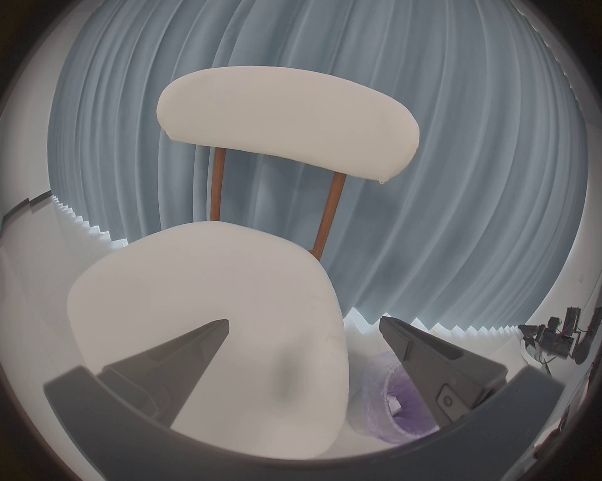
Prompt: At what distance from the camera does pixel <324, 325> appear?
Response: 19.4 cm

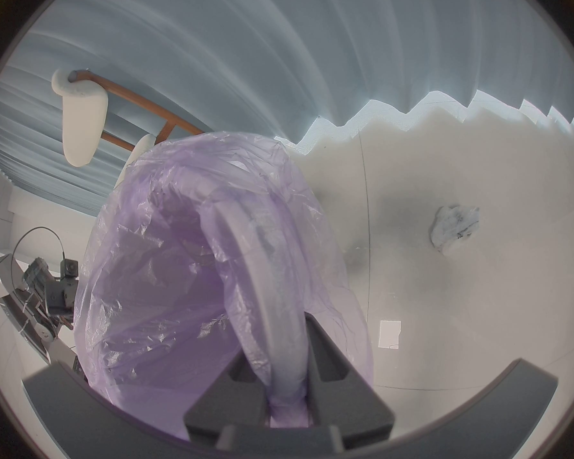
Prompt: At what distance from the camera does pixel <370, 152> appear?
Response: 43.8 cm

